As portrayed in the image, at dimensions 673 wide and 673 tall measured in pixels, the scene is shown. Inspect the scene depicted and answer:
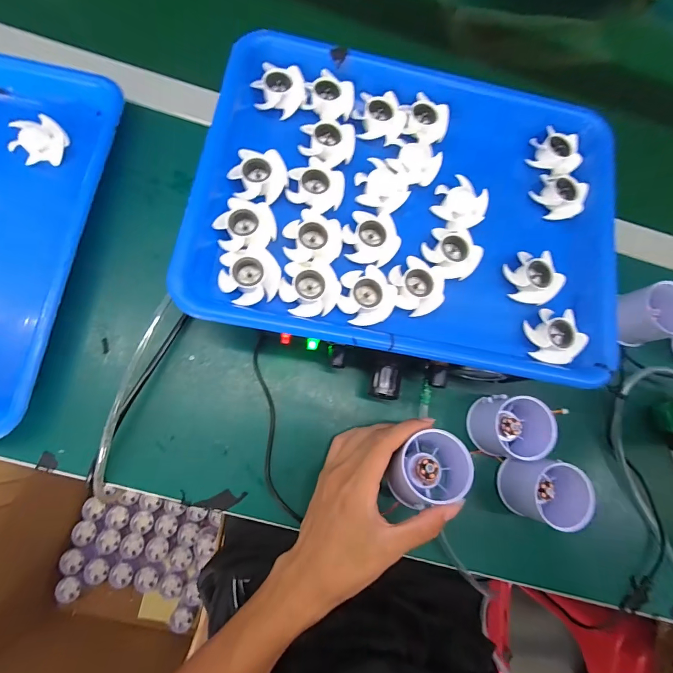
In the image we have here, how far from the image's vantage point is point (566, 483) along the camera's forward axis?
1.045ft

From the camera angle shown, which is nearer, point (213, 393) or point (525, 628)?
point (213, 393)

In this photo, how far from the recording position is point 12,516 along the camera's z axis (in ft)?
2.169

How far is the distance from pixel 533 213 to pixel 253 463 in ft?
1.084

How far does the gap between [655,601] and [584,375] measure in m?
0.239

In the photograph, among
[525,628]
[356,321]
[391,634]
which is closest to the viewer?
[356,321]

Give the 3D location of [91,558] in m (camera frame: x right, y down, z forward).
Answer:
(-0.572, 0.518, 0.852)

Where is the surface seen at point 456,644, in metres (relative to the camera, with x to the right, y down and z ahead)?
(0.131, 0.337, 0.400)

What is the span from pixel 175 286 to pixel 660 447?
0.454 meters

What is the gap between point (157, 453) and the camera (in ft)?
1.014

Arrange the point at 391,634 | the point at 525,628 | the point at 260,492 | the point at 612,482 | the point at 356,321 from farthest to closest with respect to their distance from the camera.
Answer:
the point at 525,628 → the point at 391,634 → the point at 612,482 → the point at 260,492 → the point at 356,321

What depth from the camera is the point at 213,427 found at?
0.319 m

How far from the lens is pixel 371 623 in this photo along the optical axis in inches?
15.97

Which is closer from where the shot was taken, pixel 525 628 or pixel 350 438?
pixel 350 438

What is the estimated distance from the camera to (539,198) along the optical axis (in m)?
0.320

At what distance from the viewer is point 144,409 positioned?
0.317 meters

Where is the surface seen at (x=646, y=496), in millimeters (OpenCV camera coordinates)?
(292, 151, 345)

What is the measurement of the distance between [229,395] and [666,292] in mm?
426

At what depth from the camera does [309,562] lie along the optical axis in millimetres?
266

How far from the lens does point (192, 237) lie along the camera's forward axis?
0.263 metres

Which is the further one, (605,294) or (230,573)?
(230,573)

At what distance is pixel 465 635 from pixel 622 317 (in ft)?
1.256

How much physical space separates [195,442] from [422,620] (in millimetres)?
305
